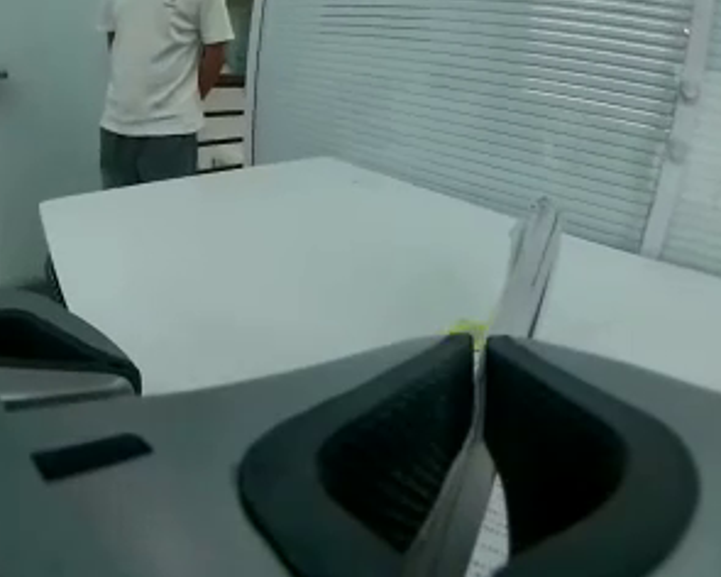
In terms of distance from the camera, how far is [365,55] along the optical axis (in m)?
0.709

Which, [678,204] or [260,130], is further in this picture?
[260,130]

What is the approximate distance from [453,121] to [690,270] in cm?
50.4

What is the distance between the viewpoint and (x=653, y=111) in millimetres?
391

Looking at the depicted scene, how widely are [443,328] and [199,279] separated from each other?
0.253 metres

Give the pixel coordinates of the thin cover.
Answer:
(529,257)

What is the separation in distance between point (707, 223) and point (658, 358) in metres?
0.304

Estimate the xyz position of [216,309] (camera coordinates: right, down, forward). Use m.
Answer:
(-0.135, 0.023, 0.369)

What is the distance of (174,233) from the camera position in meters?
0.482

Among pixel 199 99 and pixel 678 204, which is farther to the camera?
pixel 199 99

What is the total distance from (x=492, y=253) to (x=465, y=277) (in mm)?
84

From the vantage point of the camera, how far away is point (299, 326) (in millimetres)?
359

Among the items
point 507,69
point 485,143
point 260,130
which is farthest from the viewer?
point 260,130

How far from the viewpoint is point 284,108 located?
943 millimetres

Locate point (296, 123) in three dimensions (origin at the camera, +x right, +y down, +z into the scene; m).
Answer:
(-0.185, -0.416, 0.928)

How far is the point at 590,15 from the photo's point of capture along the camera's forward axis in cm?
38.6

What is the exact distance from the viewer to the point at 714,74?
0.992ft

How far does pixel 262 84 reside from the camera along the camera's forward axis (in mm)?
974
